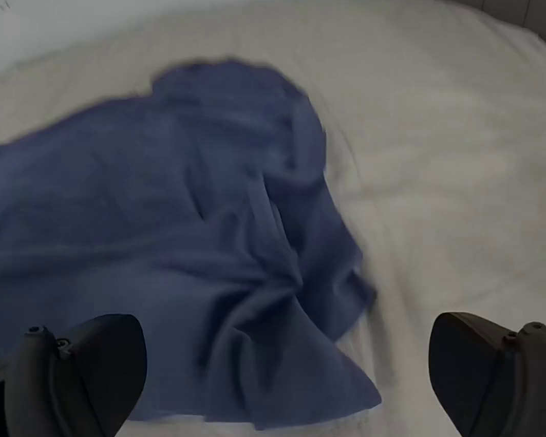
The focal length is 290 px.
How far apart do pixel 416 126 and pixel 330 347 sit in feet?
0.771

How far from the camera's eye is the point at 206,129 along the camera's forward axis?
0.274 meters

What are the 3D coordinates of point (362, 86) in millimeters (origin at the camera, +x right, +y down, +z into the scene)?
(108, -159, 318)

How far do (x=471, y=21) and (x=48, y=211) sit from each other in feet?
2.691

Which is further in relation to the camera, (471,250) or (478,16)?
(478,16)

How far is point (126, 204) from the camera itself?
0.235 metres

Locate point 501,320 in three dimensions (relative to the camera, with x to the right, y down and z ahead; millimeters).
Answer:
(155, 77, 154)

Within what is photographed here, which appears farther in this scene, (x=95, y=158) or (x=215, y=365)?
(x=95, y=158)

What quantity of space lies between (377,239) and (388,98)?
0.188 meters

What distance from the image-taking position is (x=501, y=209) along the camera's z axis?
201 millimetres

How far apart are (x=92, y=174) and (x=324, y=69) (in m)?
0.312

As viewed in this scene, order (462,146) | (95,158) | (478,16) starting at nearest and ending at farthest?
(462,146) < (95,158) < (478,16)

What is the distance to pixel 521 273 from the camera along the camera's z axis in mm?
168

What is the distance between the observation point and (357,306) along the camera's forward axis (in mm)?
173

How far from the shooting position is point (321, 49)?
392 millimetres

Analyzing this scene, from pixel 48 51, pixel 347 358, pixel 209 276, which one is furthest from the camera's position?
pixel 48 51

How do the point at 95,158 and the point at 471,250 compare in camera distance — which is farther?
the point at 95,158

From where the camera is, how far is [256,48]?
41.6 centimetres

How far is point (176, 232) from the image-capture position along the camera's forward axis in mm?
210

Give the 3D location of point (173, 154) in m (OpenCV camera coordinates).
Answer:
(-0.095, -0.058, 0.262)

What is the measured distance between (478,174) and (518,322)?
5.53 inches

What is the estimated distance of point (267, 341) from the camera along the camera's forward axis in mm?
161

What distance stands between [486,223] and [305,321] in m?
0.167
